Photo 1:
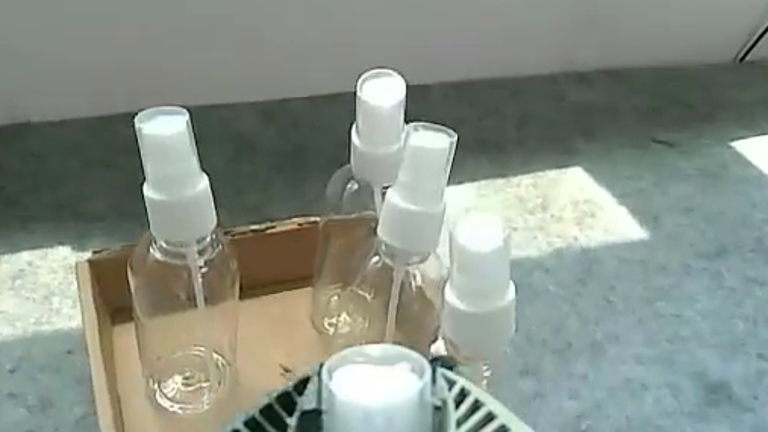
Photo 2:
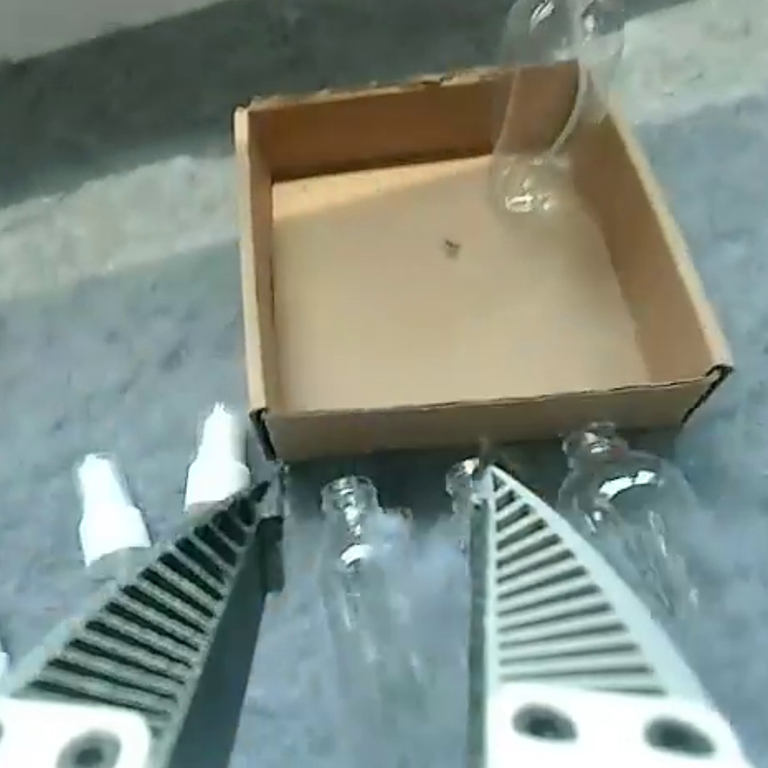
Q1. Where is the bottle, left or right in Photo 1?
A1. left

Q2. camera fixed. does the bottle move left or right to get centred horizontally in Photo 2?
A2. left

